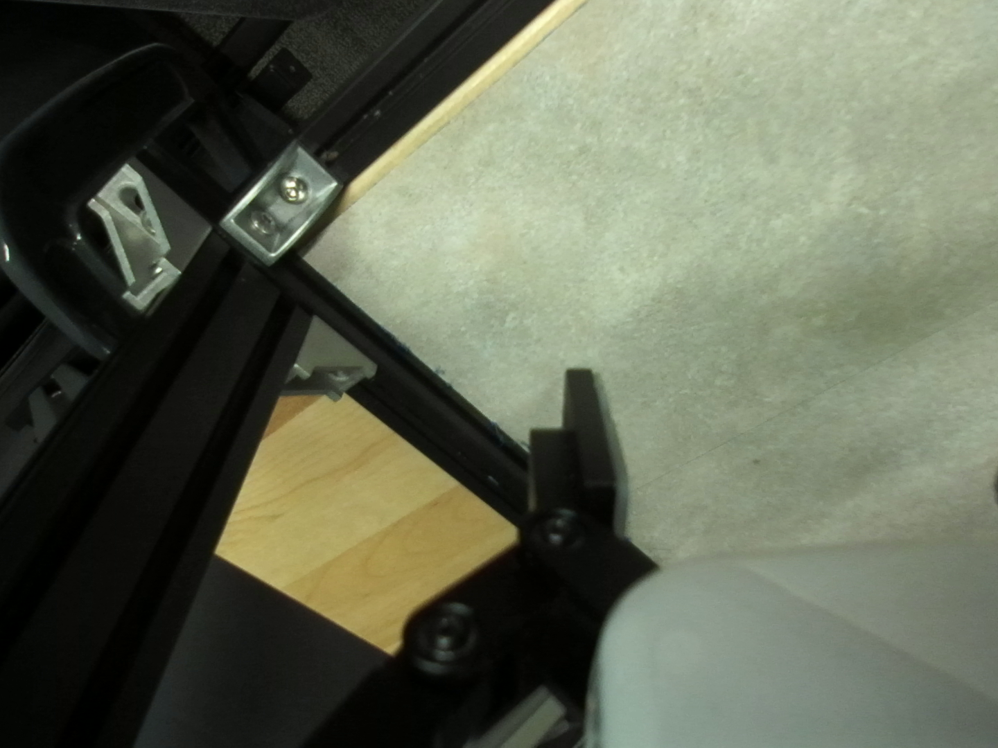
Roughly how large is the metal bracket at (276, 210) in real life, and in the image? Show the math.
Real size ≈ 3.4 cm
Opposite edges: (244, 246), (319, 164)
Size in the image = sqrt((319 - 244)^2 + (246 - 164)^2) = 111 px
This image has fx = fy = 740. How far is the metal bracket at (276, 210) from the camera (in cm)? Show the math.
Distance = focal length * real size / size in the image = 740 * 3.4 / 111 = 22.7 cm
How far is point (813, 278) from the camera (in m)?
0.253
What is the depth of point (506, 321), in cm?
26.5
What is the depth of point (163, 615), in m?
0.149
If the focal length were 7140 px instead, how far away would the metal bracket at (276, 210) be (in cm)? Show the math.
Distance = focal length * real size / size in the image = 7140 * 3.4 / 111 = 218.7 cm
